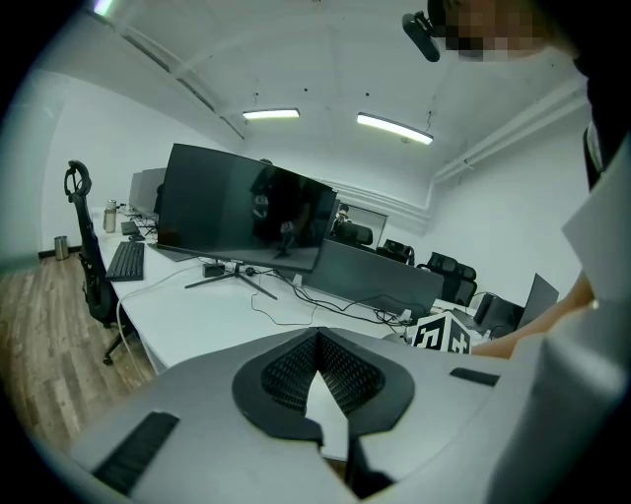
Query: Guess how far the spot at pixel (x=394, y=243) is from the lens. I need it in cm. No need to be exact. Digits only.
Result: 208
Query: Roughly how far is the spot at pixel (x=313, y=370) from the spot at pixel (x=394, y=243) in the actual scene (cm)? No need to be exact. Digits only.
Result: 233
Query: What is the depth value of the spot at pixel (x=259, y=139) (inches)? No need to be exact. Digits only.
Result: 133
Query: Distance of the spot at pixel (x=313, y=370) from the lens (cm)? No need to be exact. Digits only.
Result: 9
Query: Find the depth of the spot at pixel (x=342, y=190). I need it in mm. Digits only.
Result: 3020
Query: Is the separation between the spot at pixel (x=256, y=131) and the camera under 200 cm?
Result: No
